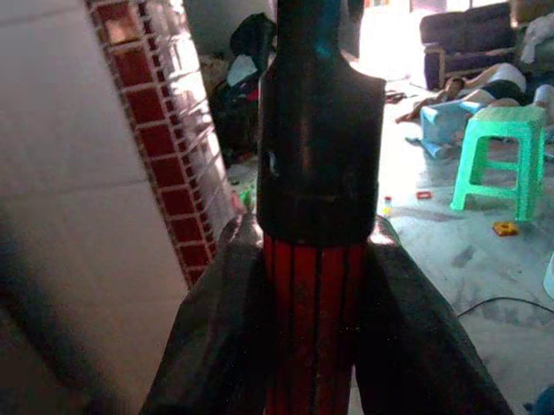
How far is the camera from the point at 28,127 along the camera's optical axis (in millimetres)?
489

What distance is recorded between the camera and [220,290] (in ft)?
0.20

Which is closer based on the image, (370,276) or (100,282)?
(370,276)

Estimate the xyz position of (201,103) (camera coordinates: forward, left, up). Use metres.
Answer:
(0.595, 0.133, 0.174)

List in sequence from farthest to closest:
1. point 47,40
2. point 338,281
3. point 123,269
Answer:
point 123,269, point 47,40, point 338,281

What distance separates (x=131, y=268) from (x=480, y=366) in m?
0.62

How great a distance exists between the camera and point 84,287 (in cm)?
64.3

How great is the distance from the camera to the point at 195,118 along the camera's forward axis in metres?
0.55

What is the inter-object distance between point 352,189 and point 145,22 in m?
0.46

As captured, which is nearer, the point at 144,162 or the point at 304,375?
the point at 304,375

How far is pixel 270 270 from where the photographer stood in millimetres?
68

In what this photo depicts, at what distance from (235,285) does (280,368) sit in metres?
0.03

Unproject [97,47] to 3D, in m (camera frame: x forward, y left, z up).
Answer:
(0.423, 0.220, 0.192)

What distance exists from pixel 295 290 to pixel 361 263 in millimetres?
14

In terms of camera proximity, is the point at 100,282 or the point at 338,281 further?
the point at 100,282

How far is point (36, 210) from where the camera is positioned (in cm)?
56.2

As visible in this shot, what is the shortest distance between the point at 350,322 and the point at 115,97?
472 mm

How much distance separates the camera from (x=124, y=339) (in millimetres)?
711

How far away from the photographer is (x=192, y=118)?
1.760 feet

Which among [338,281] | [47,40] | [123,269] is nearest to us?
[338,281]

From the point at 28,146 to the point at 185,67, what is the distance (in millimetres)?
255

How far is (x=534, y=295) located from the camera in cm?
114.2

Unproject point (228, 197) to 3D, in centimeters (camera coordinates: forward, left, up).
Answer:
(70.3, 10.1, 1.7)
